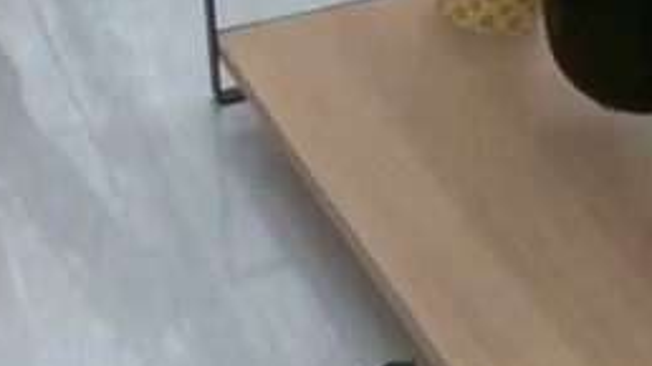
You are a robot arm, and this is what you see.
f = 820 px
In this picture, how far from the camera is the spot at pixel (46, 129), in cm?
~47.5 cm
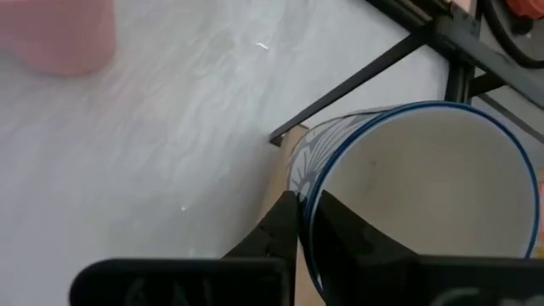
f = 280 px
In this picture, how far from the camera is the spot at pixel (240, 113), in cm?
~26.2 cm
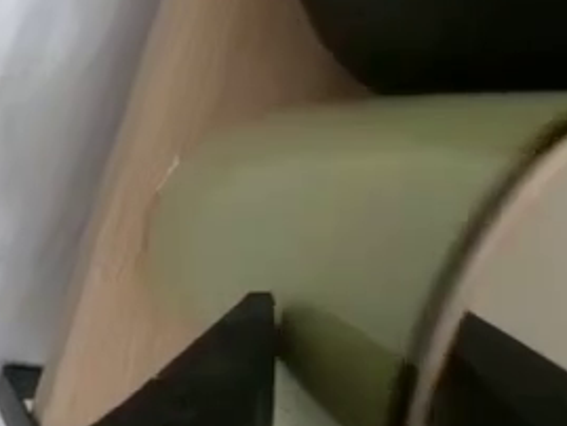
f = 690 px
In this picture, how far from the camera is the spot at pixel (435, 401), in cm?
~8.6 cm
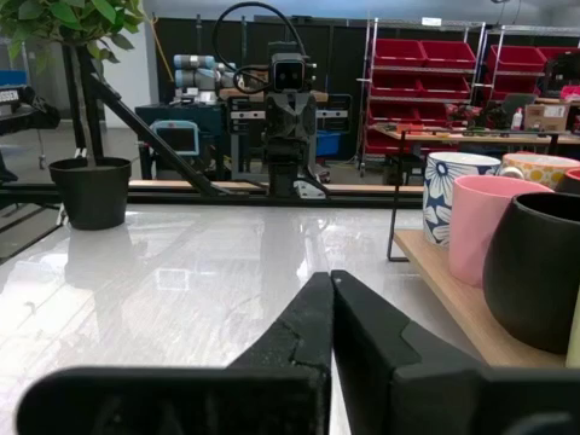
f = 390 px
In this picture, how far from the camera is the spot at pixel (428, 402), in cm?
~4.7 cm
